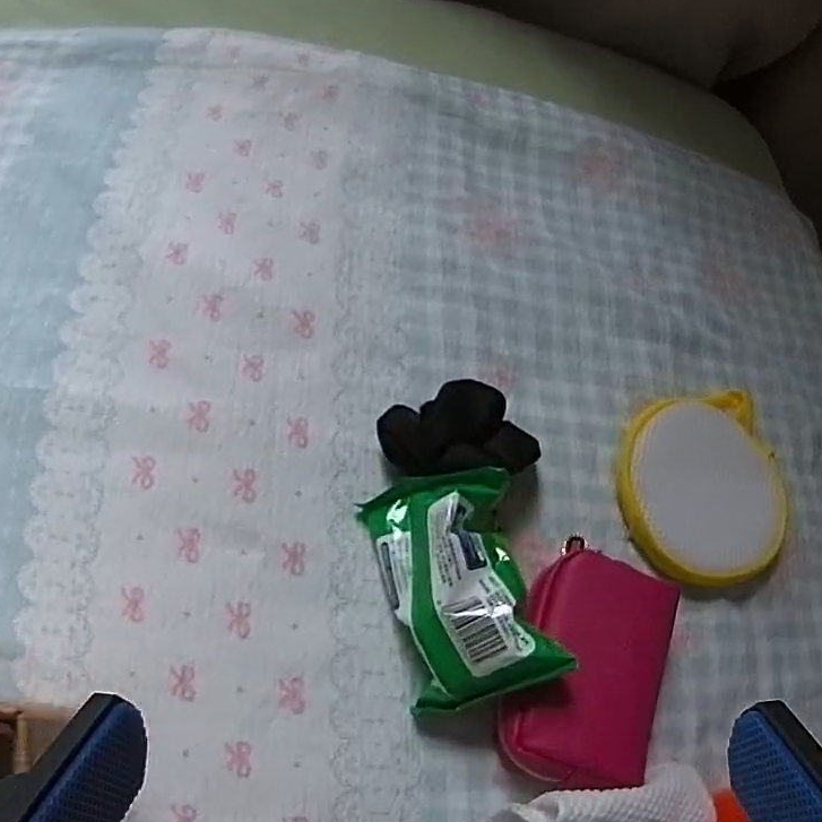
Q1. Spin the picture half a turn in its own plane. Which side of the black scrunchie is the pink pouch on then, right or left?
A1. left

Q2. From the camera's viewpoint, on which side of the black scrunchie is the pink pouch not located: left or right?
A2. left

